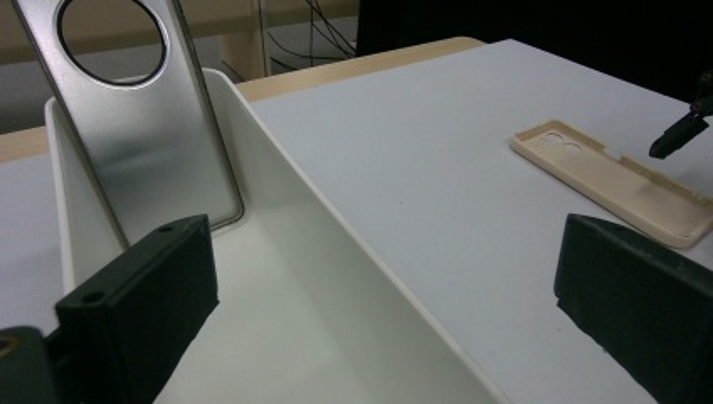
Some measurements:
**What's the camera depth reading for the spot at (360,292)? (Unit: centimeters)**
15.1 cm

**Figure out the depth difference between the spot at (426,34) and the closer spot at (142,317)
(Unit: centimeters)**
138.3 cm

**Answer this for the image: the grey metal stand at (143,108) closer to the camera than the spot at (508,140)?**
yep

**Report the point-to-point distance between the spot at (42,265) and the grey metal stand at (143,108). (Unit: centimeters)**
12.1 cm

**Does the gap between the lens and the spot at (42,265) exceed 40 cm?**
nope

